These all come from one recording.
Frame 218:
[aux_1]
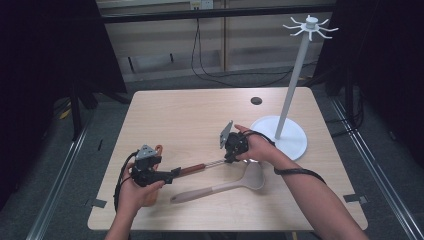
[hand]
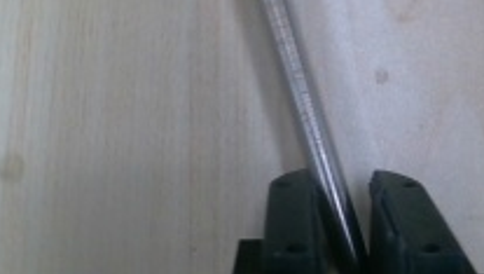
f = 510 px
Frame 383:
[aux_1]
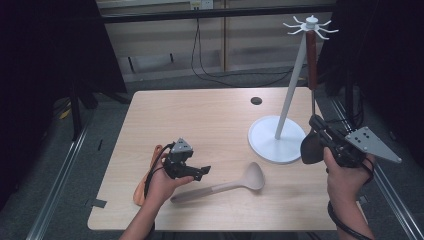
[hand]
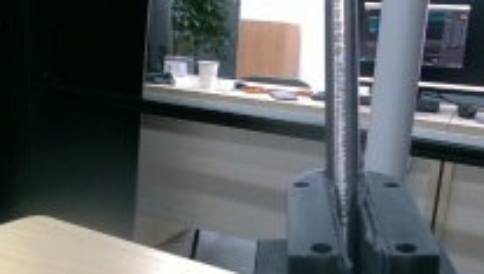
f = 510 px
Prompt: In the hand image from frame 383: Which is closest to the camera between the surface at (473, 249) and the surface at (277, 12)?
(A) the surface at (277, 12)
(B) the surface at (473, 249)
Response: B

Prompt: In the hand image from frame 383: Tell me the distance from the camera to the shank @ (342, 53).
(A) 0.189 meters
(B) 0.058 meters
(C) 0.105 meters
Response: C

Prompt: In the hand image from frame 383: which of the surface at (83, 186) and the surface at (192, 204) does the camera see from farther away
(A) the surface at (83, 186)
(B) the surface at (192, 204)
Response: B

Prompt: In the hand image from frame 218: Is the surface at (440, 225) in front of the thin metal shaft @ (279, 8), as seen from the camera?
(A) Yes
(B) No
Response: A

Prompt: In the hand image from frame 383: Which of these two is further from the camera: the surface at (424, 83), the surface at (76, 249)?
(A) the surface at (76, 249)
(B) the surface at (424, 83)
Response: B

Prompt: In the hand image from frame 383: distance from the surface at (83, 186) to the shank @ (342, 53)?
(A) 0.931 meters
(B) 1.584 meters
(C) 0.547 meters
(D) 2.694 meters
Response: B

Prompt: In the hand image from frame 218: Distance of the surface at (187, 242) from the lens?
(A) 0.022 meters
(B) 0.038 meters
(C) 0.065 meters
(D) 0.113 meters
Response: D

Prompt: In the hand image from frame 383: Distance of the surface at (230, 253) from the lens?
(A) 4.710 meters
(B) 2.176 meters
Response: B

